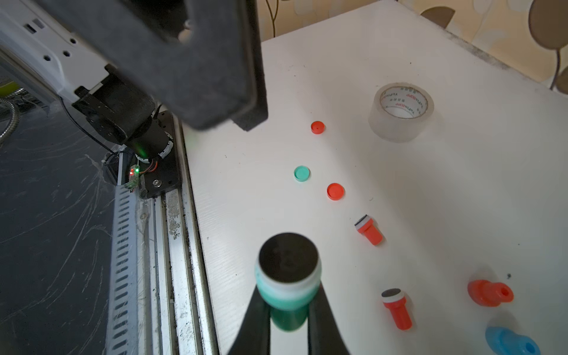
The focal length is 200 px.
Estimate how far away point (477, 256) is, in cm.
26.1
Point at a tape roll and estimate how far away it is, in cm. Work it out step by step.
Position in the image: (403, 104)
Edges: (391, 141), (410, 84)
Size in pixels = √((410 - 391)² + (141 - 84)²) = 60 px
Real size ≈ 10.5 cm
Depth = focal length · real size / size in pixels = 200 · 10.5 / 60 = 35.0 cm
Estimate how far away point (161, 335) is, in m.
0.255
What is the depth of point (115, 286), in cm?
29.0
